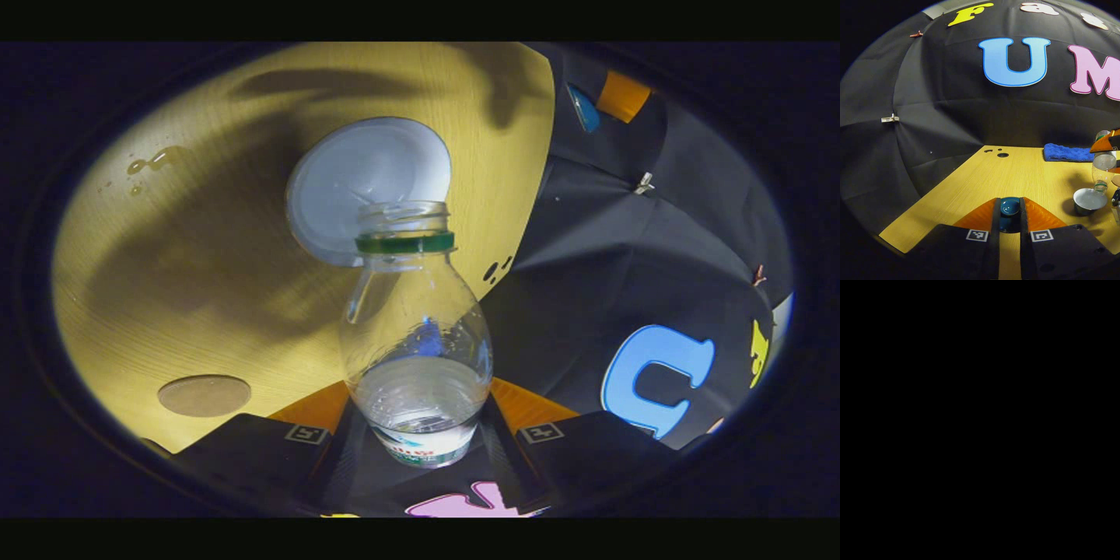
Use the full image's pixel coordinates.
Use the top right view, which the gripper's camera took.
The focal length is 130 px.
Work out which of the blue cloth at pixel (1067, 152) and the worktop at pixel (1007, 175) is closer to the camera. The worktop
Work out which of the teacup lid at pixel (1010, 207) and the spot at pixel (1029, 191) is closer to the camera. The teacup lid at pixel (1010, 207)
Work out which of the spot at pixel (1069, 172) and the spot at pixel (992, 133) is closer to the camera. The spot at pixel (1069, 172)
